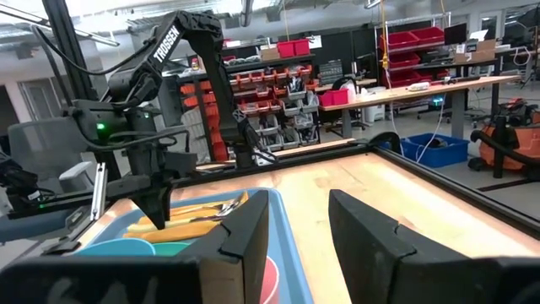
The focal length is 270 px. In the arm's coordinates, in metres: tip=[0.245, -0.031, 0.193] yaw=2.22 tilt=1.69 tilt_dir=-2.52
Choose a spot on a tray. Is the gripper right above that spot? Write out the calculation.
Tray: pixel (289, 275)
Going straight down, the gripper lands: below the image
Offset right in the image ≈ -0.017 m
Offset up in the image ≈ 0.195 m
Image right, in the arm's axes = (cos(yaw), sin(yaw)) = (cos(2.22), sin(2.22)) = (-0.605, 0.797)
Image up, in the arm's axes = (-sin(yaw), cos(yaw)) = (-0.797, -0.605)
Move = offset right · image right + offset up · image up = -0.017 · (-0.605, 0.797) + 0.195 · (-0.797, -0.605) = (-0.145, -0.132) m
New position = tip + move = (0.245, -0.031) + (-0.145, -0.132) = (0.100, -0.163) m
Distance to move = √((-0.145)² + (-0.132)²) = 0.196 m
Lined up (within 0.02 m)? 0.196 ≥ 0.02, so no
